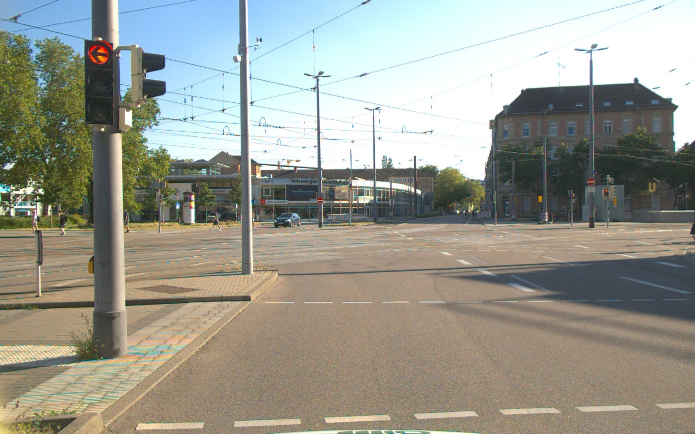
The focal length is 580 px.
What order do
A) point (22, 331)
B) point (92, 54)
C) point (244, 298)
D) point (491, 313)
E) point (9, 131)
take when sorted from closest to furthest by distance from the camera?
point (92, 54)
point (22, 331)
point (491, 313)
point (244, 298)
point (9, 131)

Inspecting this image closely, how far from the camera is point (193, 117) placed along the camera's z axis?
83.4 feet

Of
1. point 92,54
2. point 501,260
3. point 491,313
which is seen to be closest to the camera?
point 92,54

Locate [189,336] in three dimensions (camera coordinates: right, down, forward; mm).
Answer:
(-2023, 1445, 7225)

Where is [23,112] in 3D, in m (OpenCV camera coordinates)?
(-30.93, -9.03, 54.83)

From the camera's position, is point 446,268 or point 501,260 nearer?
point 446,268

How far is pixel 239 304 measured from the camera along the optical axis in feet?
31.7

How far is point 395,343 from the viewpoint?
23.2ft

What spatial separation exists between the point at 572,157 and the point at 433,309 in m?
75.8

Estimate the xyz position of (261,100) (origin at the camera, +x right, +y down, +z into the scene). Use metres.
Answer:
(-3.47, -4.08, 22.13)

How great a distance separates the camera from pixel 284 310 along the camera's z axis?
9.40m

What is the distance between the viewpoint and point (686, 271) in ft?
54.1

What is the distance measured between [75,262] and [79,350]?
14.0 meters

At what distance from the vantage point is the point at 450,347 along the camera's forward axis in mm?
6874

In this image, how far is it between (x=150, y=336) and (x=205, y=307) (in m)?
2.25

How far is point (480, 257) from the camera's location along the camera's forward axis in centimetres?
1991

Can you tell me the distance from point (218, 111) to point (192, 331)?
17.5 meters

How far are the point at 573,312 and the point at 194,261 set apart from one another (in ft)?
42.6

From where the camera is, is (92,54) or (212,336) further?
(212,336)

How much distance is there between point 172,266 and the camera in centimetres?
1689

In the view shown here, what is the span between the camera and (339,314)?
906cm

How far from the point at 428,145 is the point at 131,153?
42.7m

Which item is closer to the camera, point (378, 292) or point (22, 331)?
point (22, 331)
